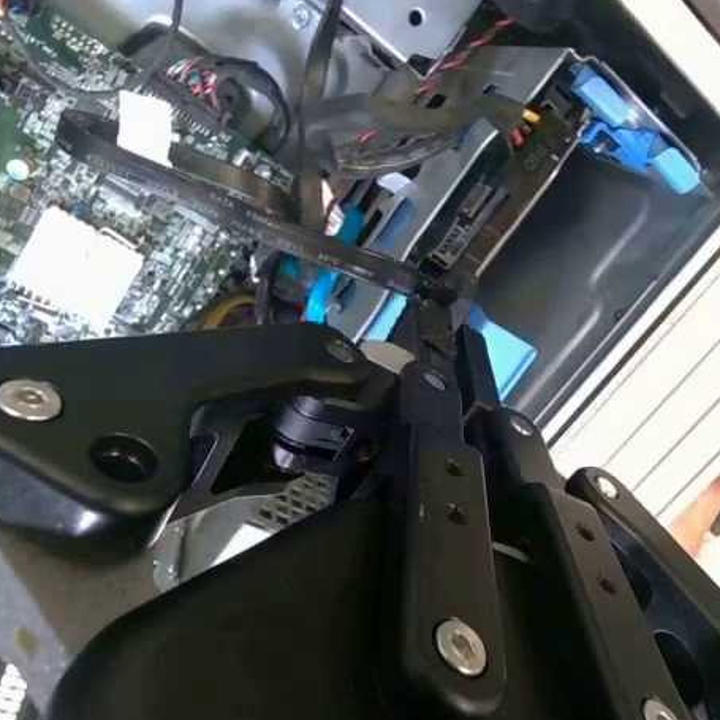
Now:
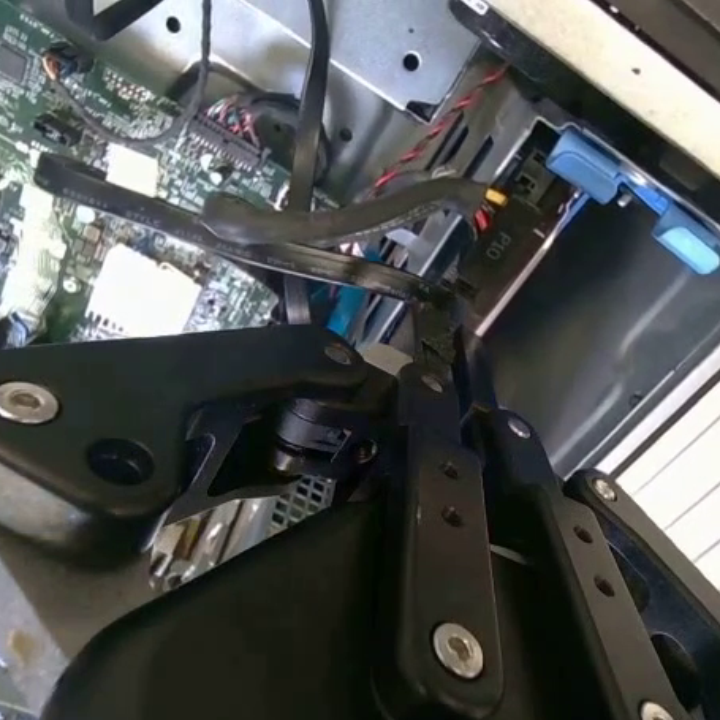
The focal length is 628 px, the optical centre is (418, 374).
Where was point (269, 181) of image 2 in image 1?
[225, 147]
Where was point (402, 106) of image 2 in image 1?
[405, 59]
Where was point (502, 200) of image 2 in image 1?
[537, 119]
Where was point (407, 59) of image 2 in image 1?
[412, 14]
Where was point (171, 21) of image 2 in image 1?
out of view
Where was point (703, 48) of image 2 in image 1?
out of view
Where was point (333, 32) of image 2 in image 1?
out of view
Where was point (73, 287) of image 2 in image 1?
out of view
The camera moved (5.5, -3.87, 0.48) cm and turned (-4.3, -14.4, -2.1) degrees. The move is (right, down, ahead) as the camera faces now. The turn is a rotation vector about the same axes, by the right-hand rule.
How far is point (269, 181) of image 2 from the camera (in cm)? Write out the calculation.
Match in image 1: (225, 147)
Lens distortion: small
With the camera's turn undone = (225, 147) rotated by (4.3, 14.4, 2.1) degrees = (394, 99)
Disparity in x = 394 - 269 = 125 px
Pixels from centre = 394 - 418 = -24 px
Depth = (focal length * move right - pixels from centre * move ahead) / disparity = (628 * 5.5 - (-24) * 0.48) / 125 = (3454 - (-11.52)) / 125 = 3465.52 / 125 = 27.7 cm
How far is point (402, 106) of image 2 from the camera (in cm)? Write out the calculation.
Match in image 1: (405, 59)
Lens distortion: small
With the camera's turn undone = (405, 59) rotated by (4.3, 14.4, 2.1) degrees = (582, -11)
Disparity in x = 582 - 402 = 180 px
Pixels from centre = 582 - 418 = 164 px
Depth = (focal length * move right - pixels from centre * move ahead) / disparity = (628 * 5.5 - 164 * 0.48) / 180 = (3454 - 78.72) / 180 = 3375.28 / 180 = 18.8 cm
